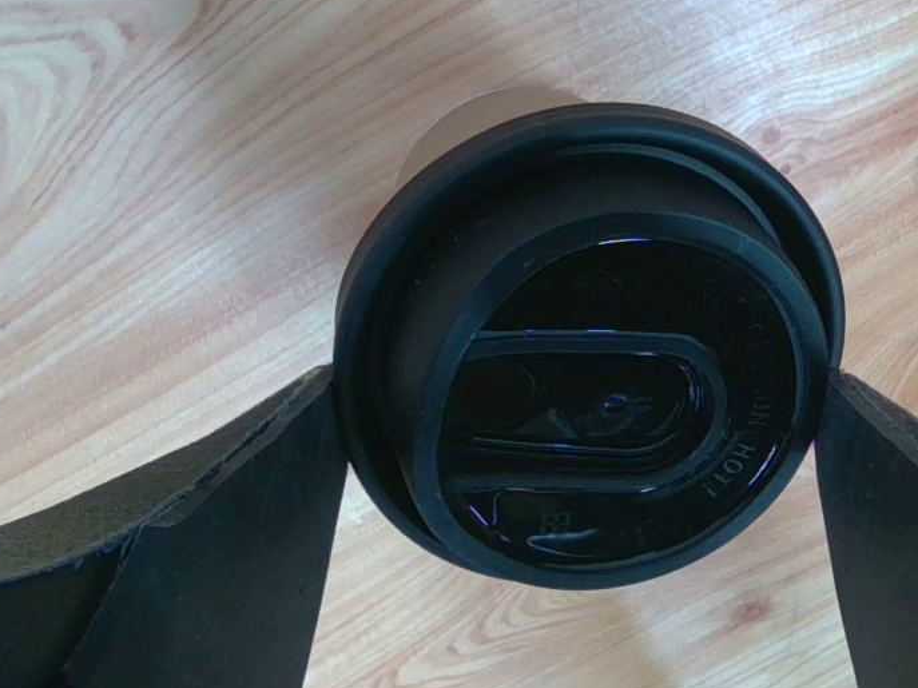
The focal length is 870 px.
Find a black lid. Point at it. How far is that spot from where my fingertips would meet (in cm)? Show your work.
Where the fingertips would meet: pixel (585, 398), depth ≈ 14.9 cm
Black lid: pixel (592, 323), depth ≈ 12.8 cm
Ahead = object depth − fingertip depth = 12.8 − 14.9 = -2.1 cm
Right of the fingertips ≈ 0.1 cm
Down from the fingertips ≈ -1.4 cm
Straight-line distance = √(ahead² + right² + down²) = √((-2.1)² + 0.1² + (-1.4)²) = 2.5 cm
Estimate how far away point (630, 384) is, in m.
0.13
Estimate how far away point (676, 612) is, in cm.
30.7
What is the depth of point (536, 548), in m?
0.14
